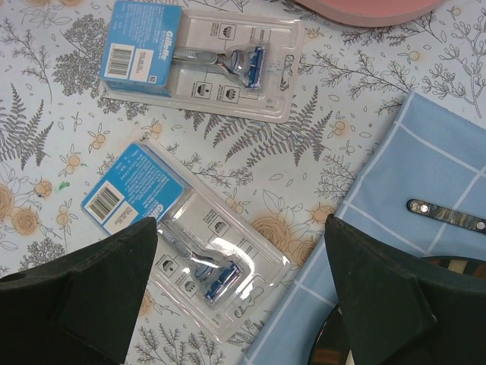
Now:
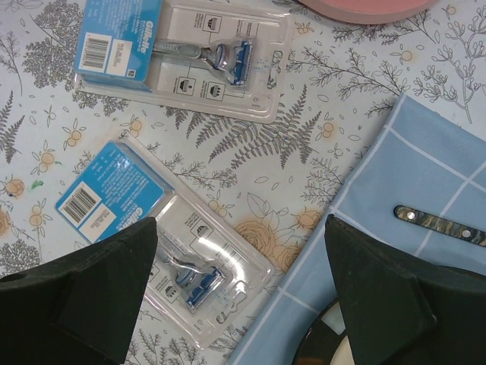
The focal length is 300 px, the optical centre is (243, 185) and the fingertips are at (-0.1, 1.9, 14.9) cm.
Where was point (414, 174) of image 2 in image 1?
[426, 168]
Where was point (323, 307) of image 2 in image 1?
[337, 300]
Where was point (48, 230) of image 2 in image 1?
[73, 229]
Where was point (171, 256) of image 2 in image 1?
[190, 251]
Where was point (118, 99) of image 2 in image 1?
[140, 104]
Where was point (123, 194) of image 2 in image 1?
[145, 192]
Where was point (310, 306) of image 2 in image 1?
[326, 298]
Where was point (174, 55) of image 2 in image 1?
[192, 61]
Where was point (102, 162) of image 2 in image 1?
[126, 162]
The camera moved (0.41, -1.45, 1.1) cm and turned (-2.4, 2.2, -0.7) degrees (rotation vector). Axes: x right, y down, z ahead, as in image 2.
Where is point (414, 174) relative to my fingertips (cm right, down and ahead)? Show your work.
Same point in image 1: (426, 168)
Lens distortion: small
Without the rotation = (426, 168) rotated by (2.4, -2.2, 0.7) degrees = (411, 158)
Disparity in y = 158 - 174 = -16 px
Pixels from centre = 158 - 185 = -27 px
Depth = (focal length * move down - pixels from centre * move ahead) / disparity = (300 * (-1.45) - (-27) * 1.1) / (-16) = (-435 - (-29.7)) / (-16) = -405.3 / (-16) = 25.3 cm
Right of the camera: about 14.7 cm
Down from the camera: about -1.0 cm
From the fingertips = (right, down, depth) - fingertips = (14.7, -1.0, 25.3) - (-0.1, 1.9, 14.9) = (14.8, -2.9, 10.4) cm
Between the fingers? no
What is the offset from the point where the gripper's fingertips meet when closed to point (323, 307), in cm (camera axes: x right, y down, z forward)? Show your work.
Same point in image 1: (337, 300)
Lens distortion: small
Without the rotation = (337, 300) rotated by (2.4, -2.2, 0.7) degrees = (322, 286)
Disparity in y = 286 - 307 = -21 px
Pixels from centre = 286 - 185 = 101 px
Depth = (focal length * move down - pixels from centre * move ahead) / disparity = (300 * (-1.45) - 101 * 1.1) / (-21) = (-435 - 111.1) / (-21) = -546.1 / (-21) = 26.0 cm
Right of the camera = (x - centre x) * depth / focal length = (323 - 243) * 26.0 / 300 = 6.9 cm
Down from the camera = (y - centre y) * depth / focal length = (307 - 185) * 26.0 / 300 = 10.6 cm
From the fingertips = (right, down, depth) - fingertips = (6.9, 10.6, 26.0) - (-0.1, 1.9, 14.9) = (7.0, 8.7, 11.1) cm
Between the fingers? no
